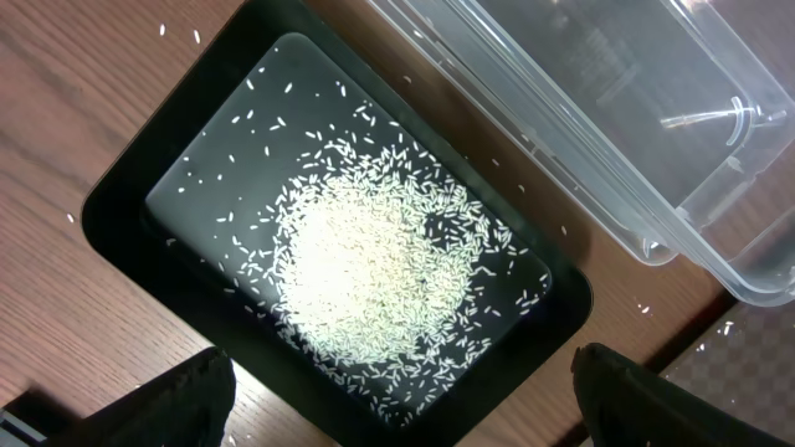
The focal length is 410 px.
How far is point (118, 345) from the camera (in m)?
0.292
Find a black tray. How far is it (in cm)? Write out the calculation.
Position in the image: (126, 235)
Opposite edges: (168, 98), (498, 401)
Size in pixels = sqrt((498 - 168)^2 + (401 - 98)^2) = 448 px
True size ≈ 27.8 cm
Depth = focal length * true size / size in pixels = 410 * 27.8 / 448 = 25.4 cm
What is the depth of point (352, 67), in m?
0.252
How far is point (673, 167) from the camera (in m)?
0.269
